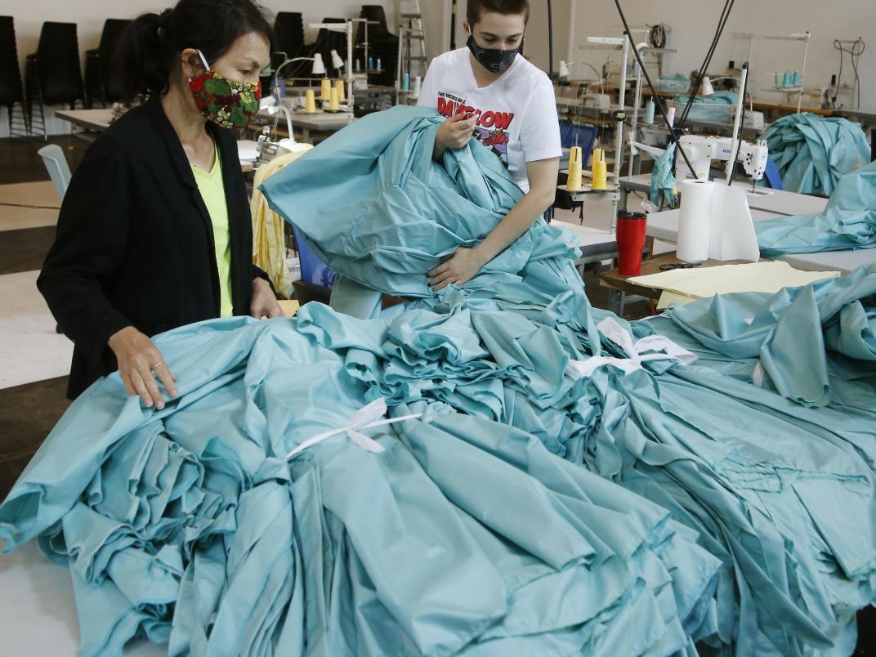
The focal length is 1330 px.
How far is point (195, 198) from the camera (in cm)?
277.3
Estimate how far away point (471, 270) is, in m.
3.35
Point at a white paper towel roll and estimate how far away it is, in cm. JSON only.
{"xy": [694, 220], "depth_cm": 379.3}
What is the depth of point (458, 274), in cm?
333.8
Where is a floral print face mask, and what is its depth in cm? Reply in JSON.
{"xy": [224, 98], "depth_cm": 273.7}
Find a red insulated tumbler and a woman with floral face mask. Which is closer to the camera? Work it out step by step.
Red insulated tumbler: pixel (630, 240), depth ≈ 374.1 cm
Woman with floral face mask: pixel (163, 198), depth ≈ 272.4 cm
Compare the depths: 272.4 < 374.1
Closer to the camera: woman with floral face mask
